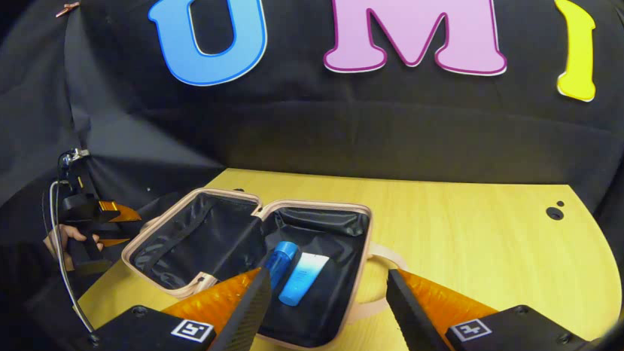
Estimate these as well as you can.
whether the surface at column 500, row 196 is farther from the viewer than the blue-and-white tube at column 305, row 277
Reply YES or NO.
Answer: YES.
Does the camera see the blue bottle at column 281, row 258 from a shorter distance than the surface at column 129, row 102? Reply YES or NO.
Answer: YES.
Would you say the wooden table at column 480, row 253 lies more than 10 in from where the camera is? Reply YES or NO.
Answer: YES.
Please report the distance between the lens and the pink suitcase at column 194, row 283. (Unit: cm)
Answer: 30.9 cm.
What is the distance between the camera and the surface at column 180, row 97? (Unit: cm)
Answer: 51.8 cm.
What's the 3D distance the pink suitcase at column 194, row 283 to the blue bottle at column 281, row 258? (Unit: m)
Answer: 0.162 m.
